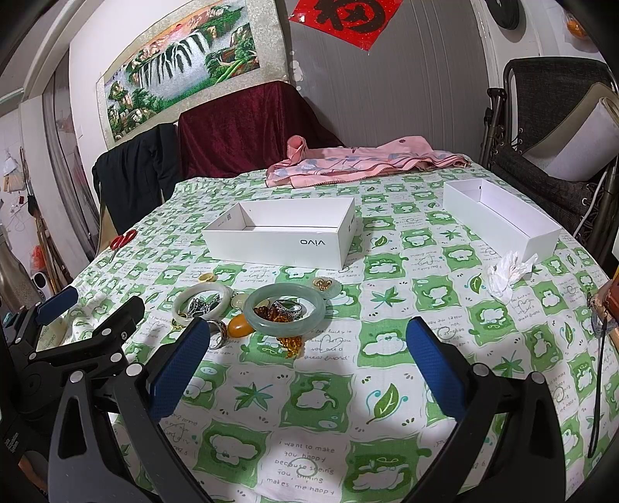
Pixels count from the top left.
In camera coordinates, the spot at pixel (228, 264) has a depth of 29.8 centimetres.
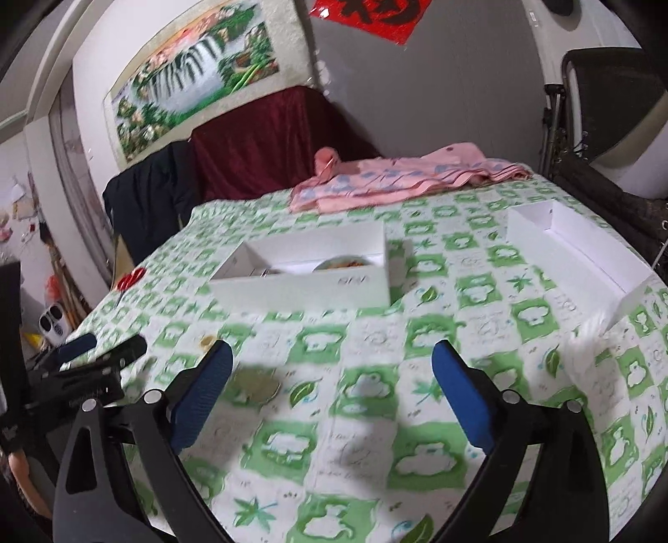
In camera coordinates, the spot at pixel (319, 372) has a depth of 18.3 centimetres.
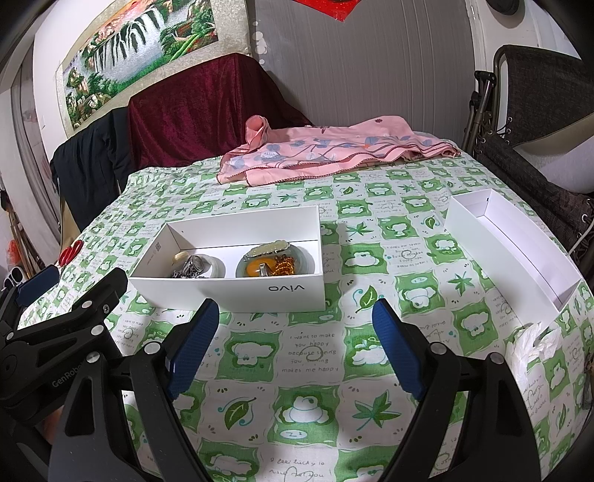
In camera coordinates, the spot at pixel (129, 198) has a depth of 47.8 centimetres.
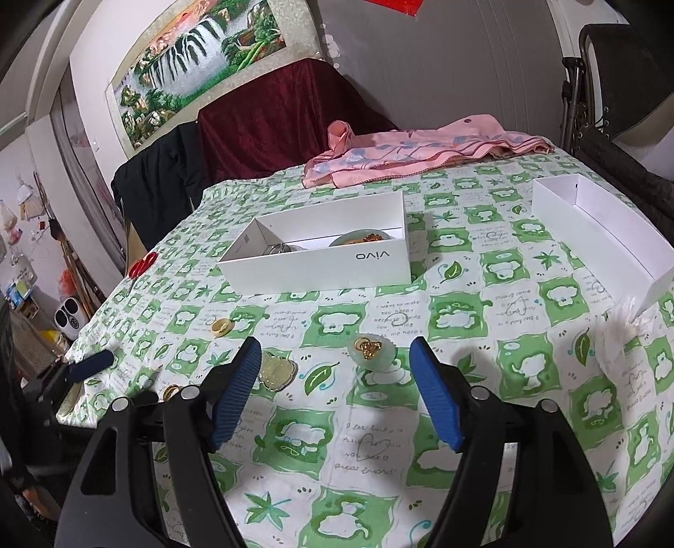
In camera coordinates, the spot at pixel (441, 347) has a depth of 15.4 centimetres.
